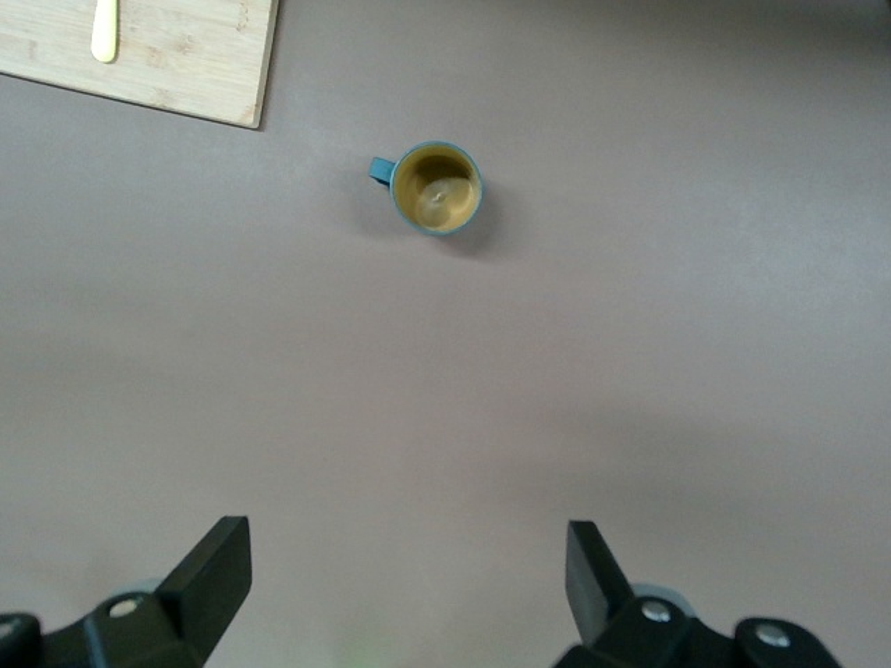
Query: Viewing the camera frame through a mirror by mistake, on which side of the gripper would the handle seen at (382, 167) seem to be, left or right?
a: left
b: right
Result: b: right
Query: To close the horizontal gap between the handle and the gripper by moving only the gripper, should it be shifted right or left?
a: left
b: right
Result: a: left
